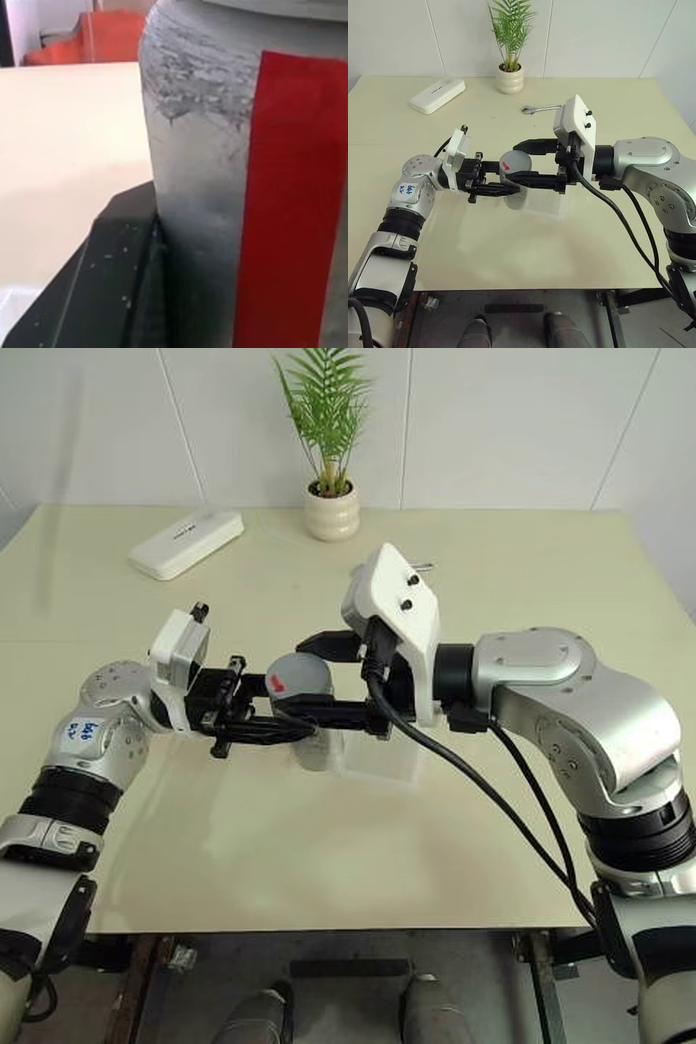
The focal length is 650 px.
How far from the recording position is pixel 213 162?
6.7 centimetres

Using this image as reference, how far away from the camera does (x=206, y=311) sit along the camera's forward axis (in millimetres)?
76

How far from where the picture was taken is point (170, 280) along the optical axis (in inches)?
3.17

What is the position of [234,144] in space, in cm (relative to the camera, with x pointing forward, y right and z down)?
(6.4, 0.6, -0.3)

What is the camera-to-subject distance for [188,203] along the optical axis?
0.07 metres

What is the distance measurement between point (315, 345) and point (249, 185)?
0.02 metres

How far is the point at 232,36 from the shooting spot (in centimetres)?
6.3

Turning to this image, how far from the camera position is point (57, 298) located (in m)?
0.07

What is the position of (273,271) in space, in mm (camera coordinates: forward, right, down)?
(66, 10, 10)

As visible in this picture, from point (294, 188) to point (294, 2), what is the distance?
0.70 inches

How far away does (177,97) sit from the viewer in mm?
68

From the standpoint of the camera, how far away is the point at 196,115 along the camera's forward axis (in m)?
0.07

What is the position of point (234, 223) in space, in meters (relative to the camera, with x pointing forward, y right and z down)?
(0.068, 0.006, 0.005)

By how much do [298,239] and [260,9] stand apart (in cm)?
2.3

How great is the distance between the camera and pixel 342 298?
6.7 centimetres
